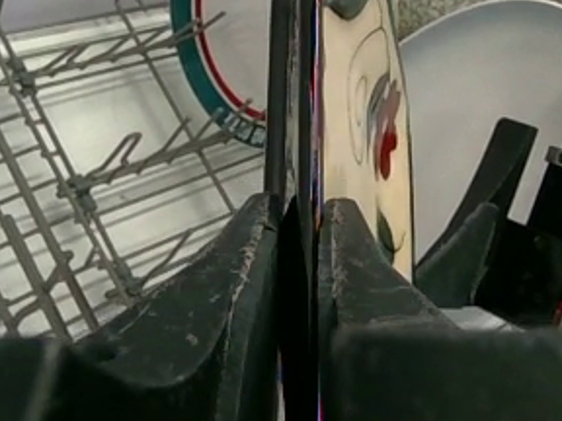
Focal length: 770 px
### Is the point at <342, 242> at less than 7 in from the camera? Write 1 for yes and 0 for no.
1

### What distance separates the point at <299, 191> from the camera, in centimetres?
Around 14 cm.

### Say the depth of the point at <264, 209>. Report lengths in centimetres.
Around 13 cm.

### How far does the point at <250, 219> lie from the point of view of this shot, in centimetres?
That's 13 cm.

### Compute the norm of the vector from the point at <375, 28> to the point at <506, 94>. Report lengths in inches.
Straight line: 13 in.

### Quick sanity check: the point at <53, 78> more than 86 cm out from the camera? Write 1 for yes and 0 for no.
0

